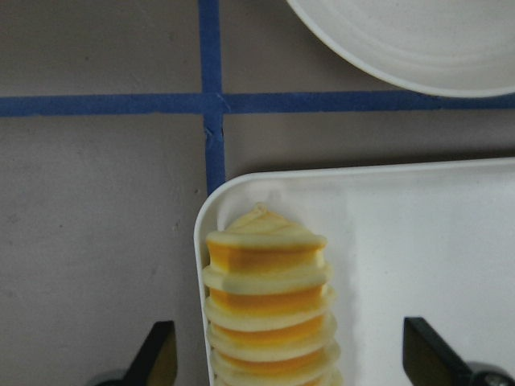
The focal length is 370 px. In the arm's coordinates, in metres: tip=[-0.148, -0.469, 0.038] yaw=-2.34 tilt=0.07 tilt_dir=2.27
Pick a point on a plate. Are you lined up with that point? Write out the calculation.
Plate: at (437, 47)
Going straight down, the gripper lands at: (285, 319)
Offset right in the picture ≈ 0.075 m
Offset up in the picture ≈ 0.120 m
Picture right, in the arm's axes = (cos(yaw), sin(yaw)) = (cos(-2.34), sin(-2.34)) = (-0.696, -0.718)
Picture up, in the arm's axes = (-sin(yaw), cos(yaw)) = (0.718, -0.696)
Move = offset right * picture right + offset up * picture up = 0.075 * (-0.696, -0.718) + 0.120 * (0.718, -0.696) = (0.034, -0.137) m
Goal = tip + move = (-0.148, -0.469) + (0.034, -0.137) = (-0.114, -0.606) m
Length of the move = sqrt(0.034^2 + (-0.137)^2) = 0.141 m
Lined up (within 0.02 m)? 0.141 >= 0.02, so no
